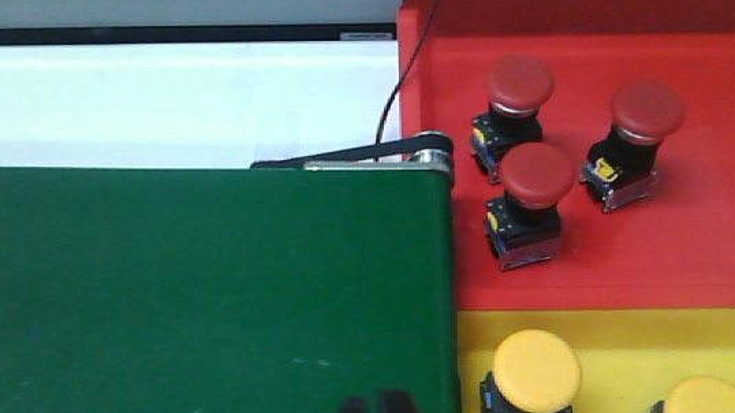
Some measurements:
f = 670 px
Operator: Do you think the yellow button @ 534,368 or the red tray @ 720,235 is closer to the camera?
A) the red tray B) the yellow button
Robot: B
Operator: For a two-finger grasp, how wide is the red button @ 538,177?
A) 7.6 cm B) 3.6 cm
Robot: B
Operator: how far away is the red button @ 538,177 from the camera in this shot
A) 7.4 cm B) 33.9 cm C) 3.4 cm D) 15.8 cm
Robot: B
